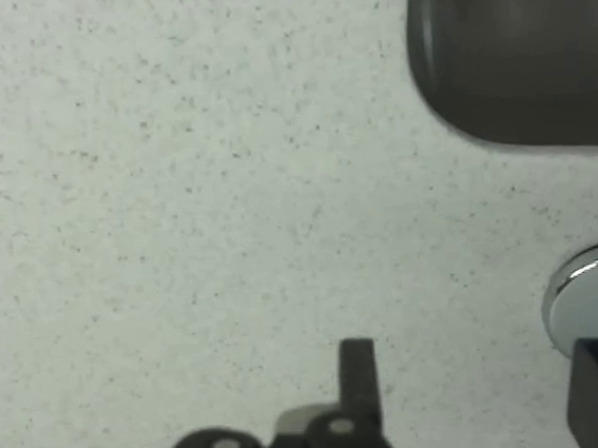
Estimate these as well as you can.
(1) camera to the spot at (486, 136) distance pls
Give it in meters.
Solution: I'd estimate 0.289m.
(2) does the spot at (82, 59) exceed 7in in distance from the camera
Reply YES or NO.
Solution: YES
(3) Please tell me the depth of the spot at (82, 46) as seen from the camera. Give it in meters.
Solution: The spot at (82, 46) sits about 0.282m away.
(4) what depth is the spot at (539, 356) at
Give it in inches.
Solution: Close to 12.9in.
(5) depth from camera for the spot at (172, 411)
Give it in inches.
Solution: Its depth is about 14.1in.
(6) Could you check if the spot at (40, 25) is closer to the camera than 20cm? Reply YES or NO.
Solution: NO
